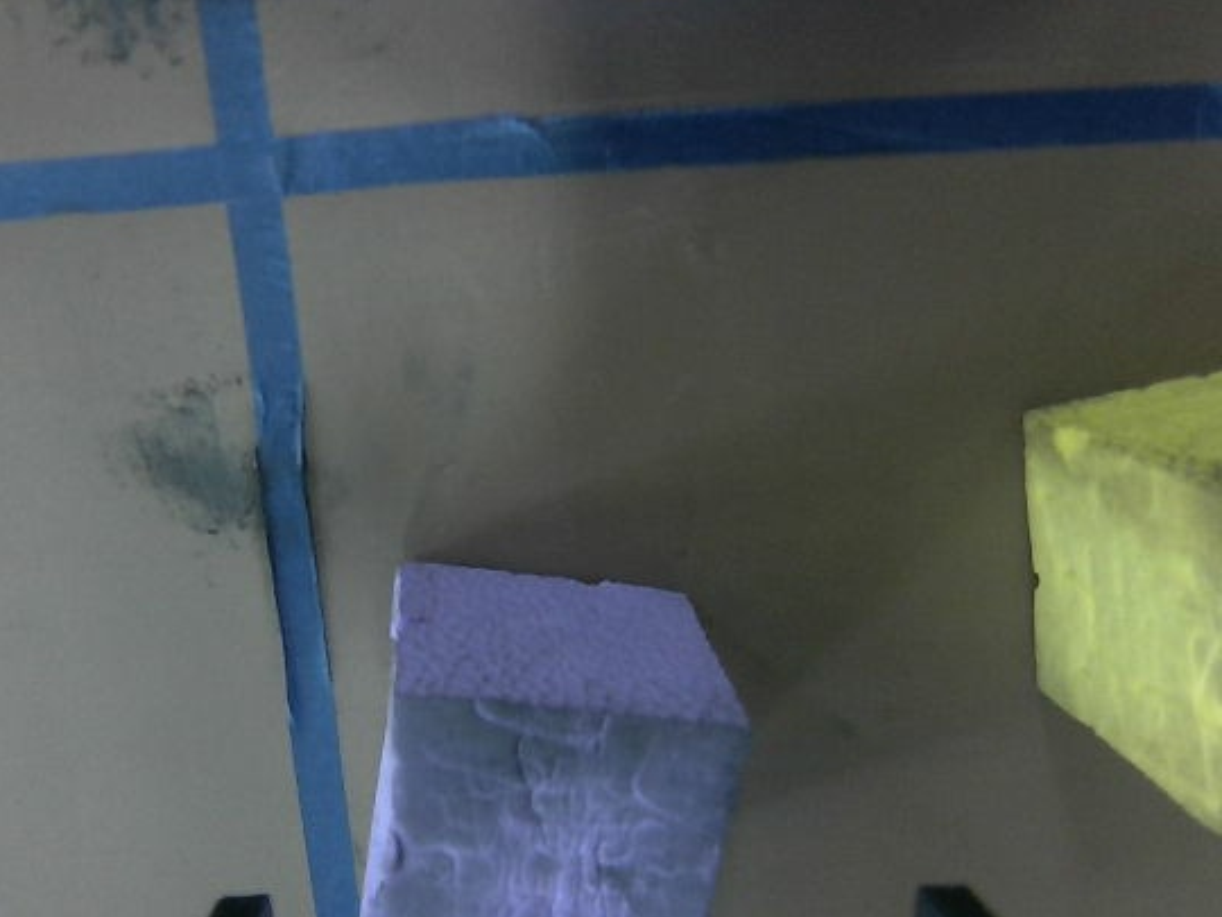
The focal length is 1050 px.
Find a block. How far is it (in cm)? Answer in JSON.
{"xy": [566, 746], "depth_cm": 16.3}
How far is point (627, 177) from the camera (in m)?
0.192
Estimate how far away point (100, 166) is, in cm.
18.9
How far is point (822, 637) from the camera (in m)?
0.221
